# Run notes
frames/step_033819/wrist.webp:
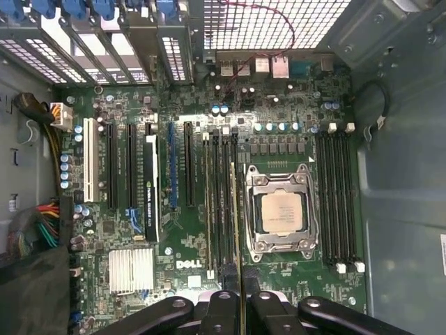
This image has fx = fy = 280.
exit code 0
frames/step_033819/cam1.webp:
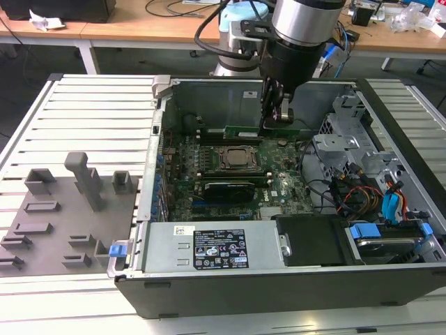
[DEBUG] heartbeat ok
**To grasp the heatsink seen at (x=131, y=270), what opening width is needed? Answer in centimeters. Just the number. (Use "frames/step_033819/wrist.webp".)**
4.3

